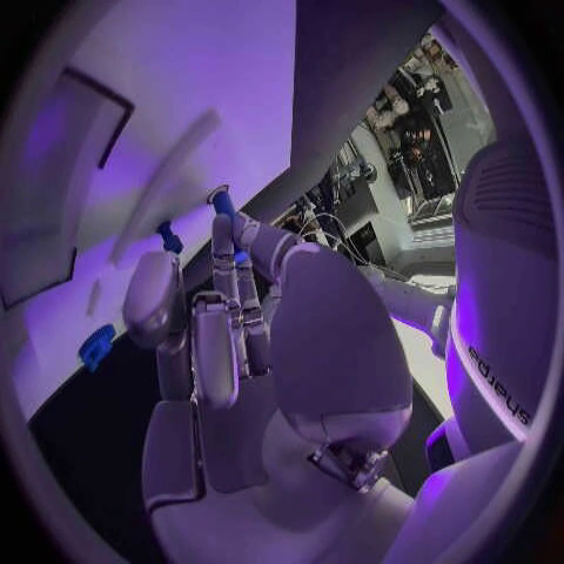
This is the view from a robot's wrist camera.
Please report the distance between the lens and the spot at (208, 131). Give it in centimetres. Return JSON. Answer: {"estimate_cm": 6.3}
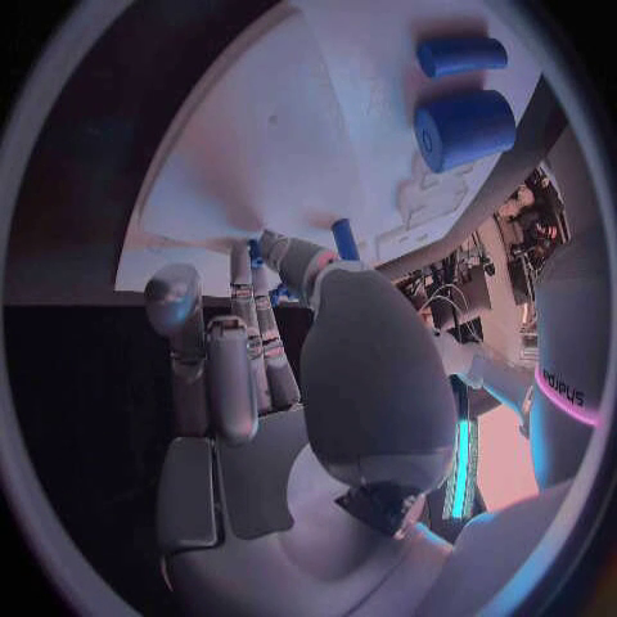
Please report the distance between the lens and the small peg @ (345, 238). Give it in centimetres. Return JSON. Answer: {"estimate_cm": 13.0}
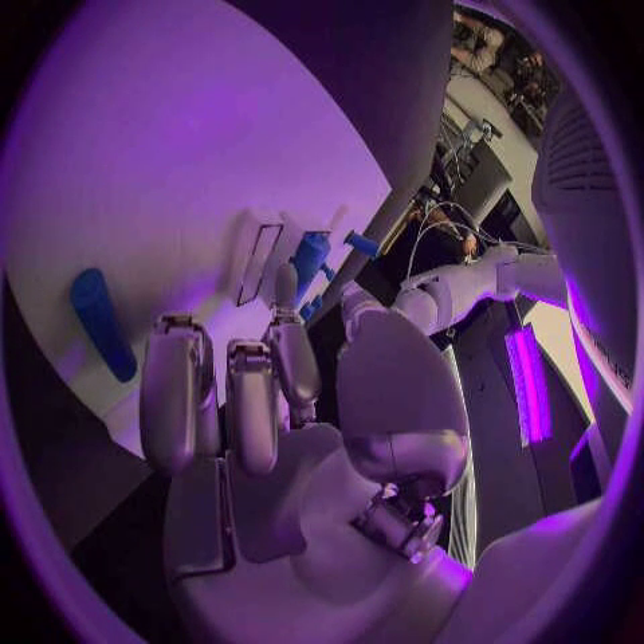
Please report the distance between the lens and the spot at (231, 188). Give it in centimetres. Return JSON. Answer: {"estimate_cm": 7.0}
